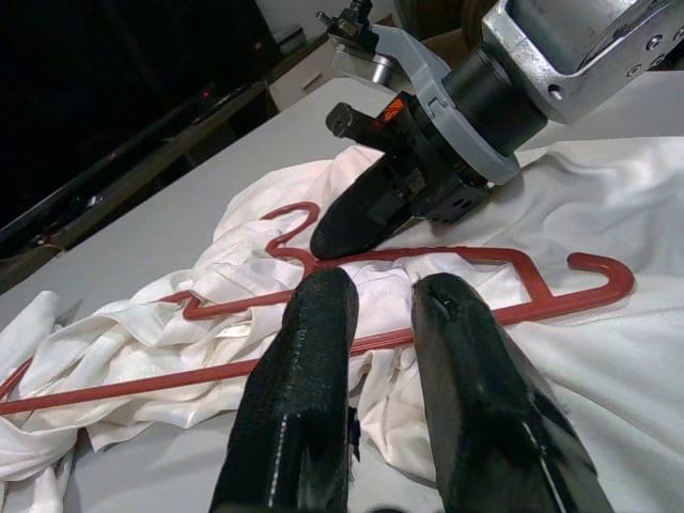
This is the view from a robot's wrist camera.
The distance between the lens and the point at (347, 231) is 24.9 cm.
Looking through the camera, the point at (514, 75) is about 18.1 cm away.
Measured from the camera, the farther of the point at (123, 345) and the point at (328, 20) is the point at (123, 345).
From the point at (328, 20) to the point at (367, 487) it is 21.1 cm.
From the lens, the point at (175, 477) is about 21.9 cm away.
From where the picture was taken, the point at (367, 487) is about 16.9 cm away.
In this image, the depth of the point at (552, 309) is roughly 17.0 cm.
